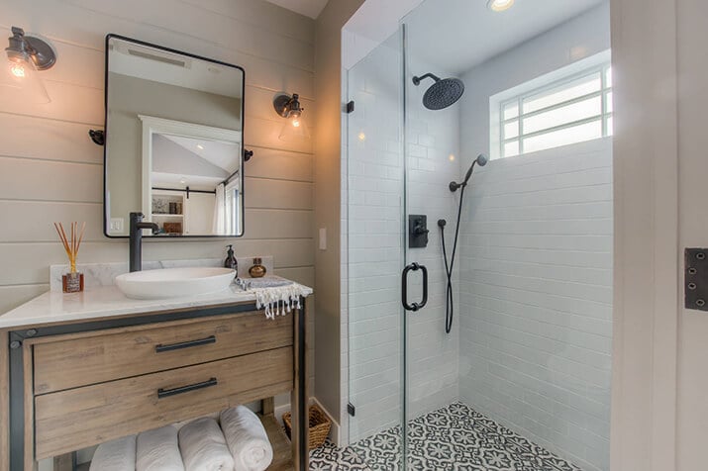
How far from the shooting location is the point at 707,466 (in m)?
0.55

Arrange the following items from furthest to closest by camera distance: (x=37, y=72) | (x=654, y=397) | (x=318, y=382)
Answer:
(x=318, y=382)
(x=37, y=72)
(x=654, y=397)

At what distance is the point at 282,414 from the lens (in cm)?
187

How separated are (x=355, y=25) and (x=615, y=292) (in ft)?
5.65

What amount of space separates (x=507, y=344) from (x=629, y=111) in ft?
5.14

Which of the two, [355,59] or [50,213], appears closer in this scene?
[50,213]

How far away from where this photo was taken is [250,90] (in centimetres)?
178

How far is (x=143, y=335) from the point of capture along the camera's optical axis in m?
1.08

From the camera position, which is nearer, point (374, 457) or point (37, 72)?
point (37, 72)

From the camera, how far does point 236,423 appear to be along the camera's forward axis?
57.0 inches

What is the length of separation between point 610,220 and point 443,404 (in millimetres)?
1431

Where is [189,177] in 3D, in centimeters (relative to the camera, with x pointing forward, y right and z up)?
(161, -89, 31)

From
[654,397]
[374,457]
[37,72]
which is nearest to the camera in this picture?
[654,397]

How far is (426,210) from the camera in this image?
6.07 feet

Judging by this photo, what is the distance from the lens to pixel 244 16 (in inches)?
68.9

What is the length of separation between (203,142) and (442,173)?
143cm

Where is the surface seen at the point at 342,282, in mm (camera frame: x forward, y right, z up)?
(1707, -68, -270)

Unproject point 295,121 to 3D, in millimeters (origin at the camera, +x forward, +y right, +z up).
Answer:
(1854, -364, 713)

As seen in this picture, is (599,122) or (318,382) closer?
(599,122)

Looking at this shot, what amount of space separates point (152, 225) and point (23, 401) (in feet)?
2.47

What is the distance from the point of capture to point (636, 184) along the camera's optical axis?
25.0 inches

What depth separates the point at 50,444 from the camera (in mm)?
958

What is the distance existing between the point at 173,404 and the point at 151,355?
0.69ft
